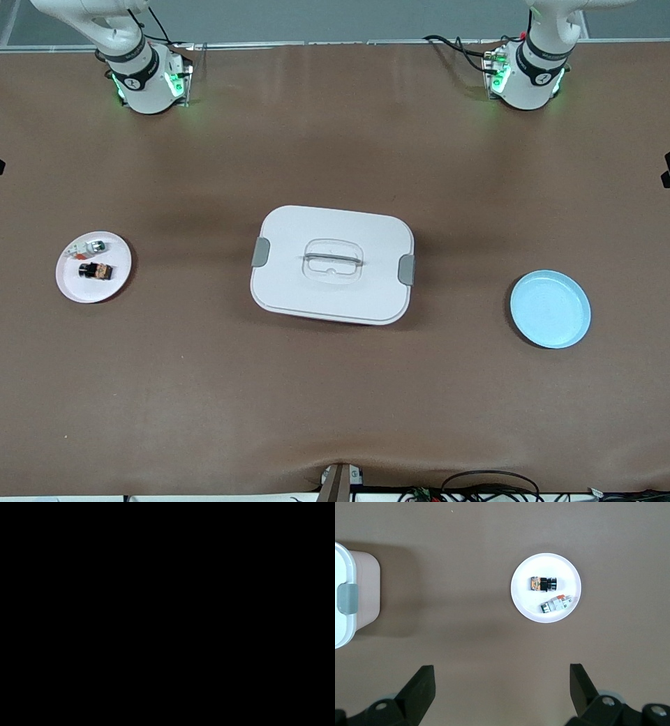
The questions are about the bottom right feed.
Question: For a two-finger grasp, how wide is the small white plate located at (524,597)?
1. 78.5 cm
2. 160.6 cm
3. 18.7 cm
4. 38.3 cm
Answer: 3

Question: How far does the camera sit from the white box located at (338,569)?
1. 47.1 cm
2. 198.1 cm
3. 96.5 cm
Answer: 1

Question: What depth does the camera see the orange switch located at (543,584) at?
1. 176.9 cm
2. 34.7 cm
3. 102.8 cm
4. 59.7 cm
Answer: 4

